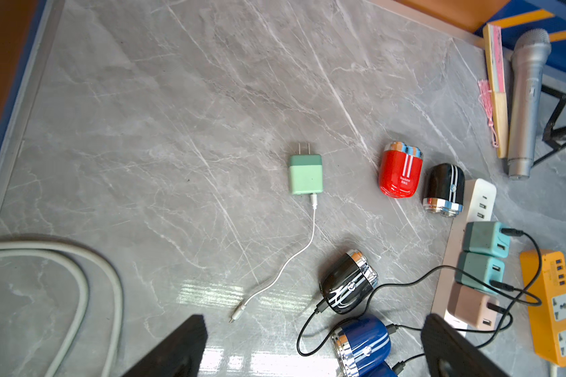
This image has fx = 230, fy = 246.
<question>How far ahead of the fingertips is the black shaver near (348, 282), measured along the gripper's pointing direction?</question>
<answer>14.0cm</answer>
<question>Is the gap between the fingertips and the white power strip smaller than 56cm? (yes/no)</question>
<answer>yes</answer>
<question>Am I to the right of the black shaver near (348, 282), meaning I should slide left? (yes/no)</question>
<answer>no</answer>
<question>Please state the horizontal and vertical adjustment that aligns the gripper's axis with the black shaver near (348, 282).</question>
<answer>4.0cm right, 12.1cm down</answer>
